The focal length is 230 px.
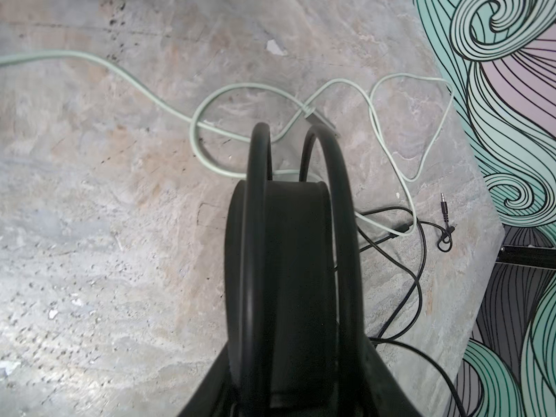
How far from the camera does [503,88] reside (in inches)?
14.95

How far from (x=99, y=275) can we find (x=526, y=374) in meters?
0.649

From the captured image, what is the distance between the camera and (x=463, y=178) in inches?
16.95

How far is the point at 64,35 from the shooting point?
0.178 metres

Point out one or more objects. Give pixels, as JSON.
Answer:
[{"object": "black headset", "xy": [293, 270]}, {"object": "black cable", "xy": [418, 296]}]

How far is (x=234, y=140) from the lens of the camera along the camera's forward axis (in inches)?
9.02

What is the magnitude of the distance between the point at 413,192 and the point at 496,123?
0.249 m

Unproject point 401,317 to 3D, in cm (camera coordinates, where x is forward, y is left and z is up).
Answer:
(32.9, -17.9, -14.8)

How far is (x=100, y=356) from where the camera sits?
18.0cm

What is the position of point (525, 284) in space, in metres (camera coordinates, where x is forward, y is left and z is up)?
(0.480, -0.552, -0.159)

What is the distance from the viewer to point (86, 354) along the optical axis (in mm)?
177

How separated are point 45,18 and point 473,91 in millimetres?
585

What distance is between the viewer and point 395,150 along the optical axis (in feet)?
1.113

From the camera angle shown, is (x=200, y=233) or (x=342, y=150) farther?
(x=342, y=150)

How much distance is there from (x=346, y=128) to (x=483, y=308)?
533 millimetres

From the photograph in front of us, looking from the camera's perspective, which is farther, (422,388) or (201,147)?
(422,388)

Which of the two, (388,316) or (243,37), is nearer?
(243,37)

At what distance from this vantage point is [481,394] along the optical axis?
0.407 metres
